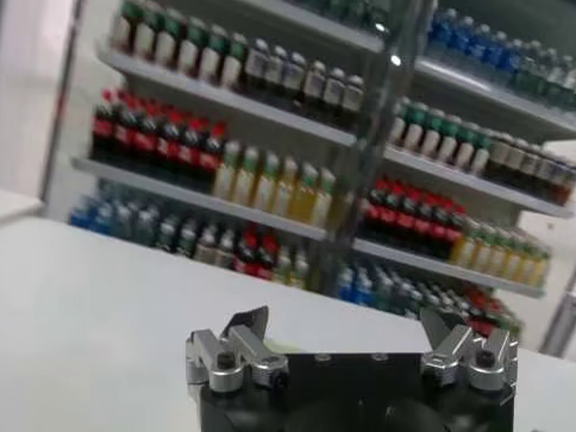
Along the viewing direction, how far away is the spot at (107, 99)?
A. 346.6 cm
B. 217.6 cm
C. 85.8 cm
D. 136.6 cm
D
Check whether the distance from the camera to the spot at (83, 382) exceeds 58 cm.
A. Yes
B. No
B
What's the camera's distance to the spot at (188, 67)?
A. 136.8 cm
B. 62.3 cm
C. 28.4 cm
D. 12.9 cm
A
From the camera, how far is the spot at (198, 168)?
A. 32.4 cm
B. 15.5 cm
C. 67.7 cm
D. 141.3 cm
D
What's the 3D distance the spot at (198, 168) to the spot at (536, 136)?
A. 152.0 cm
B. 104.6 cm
A
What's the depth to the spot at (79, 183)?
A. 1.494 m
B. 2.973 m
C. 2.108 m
A
